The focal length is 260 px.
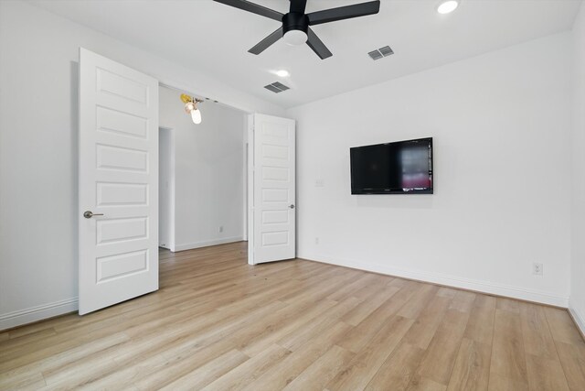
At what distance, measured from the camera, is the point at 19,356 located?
1.84m

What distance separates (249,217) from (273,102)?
2.08 meters

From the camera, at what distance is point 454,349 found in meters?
1.93

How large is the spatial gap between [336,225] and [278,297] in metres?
1.76

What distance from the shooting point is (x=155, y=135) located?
3.08 metres

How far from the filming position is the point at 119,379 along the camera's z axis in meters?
1.59

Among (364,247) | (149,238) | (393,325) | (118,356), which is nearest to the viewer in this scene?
(118,356)

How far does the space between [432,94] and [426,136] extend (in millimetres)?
541

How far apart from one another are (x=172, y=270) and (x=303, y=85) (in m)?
3.40

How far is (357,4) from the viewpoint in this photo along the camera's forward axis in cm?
209

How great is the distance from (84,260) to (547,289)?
4.59 metres

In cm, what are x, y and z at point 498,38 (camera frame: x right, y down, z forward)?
(215, -164, 276)

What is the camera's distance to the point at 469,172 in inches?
124

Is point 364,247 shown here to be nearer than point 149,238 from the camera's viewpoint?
No

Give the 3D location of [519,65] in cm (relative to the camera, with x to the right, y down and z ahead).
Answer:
(247, -141, 287)

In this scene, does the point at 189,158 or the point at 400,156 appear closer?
the point at 400,156

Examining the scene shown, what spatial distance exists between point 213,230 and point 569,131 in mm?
5842

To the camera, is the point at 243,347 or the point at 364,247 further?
the point at 364,247

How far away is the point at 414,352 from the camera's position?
1.89 meters

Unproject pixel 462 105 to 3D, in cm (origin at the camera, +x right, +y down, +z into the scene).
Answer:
(205, -108, 320)

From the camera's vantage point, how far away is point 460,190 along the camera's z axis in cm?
320

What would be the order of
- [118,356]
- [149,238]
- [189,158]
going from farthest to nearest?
[189,158]
[149,238]
[118,356]

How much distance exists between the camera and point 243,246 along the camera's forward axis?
5852 mm
